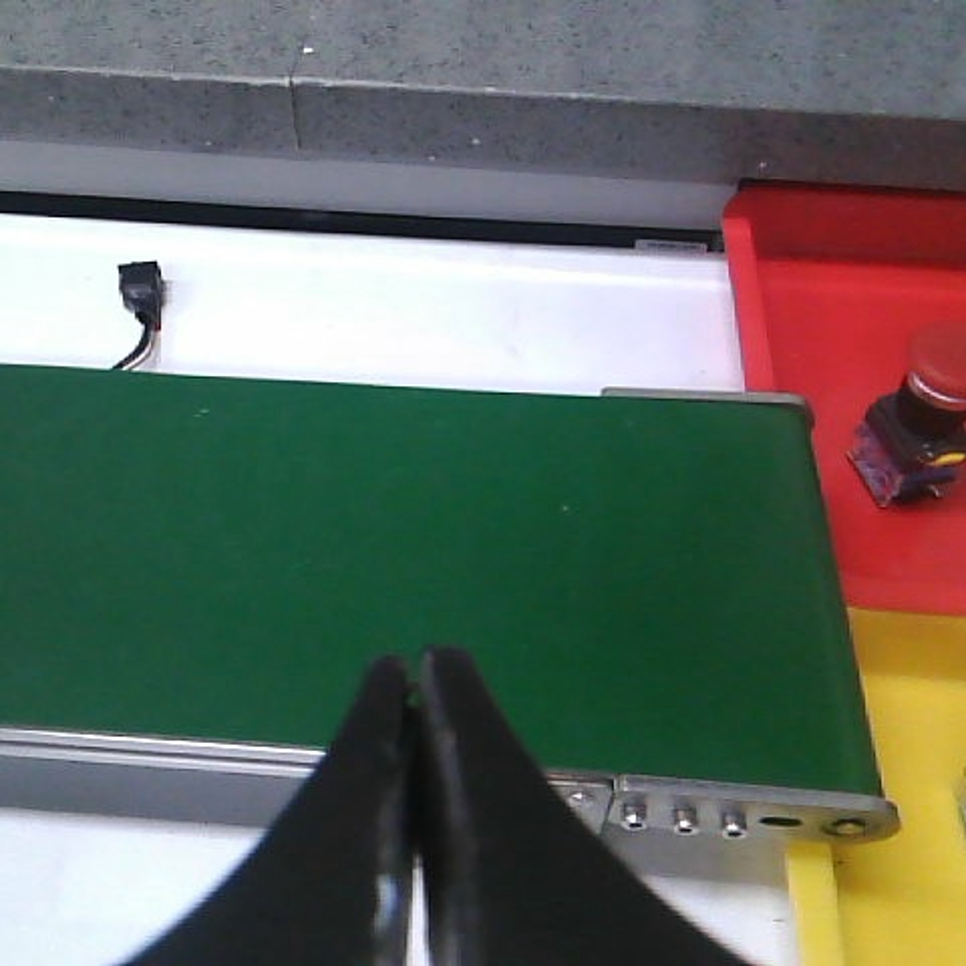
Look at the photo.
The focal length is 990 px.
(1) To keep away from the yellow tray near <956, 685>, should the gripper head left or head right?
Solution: left
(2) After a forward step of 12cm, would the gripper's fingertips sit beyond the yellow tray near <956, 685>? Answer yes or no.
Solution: No
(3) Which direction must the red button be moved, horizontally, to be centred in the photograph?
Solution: left
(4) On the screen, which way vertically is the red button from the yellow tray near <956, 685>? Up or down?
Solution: up
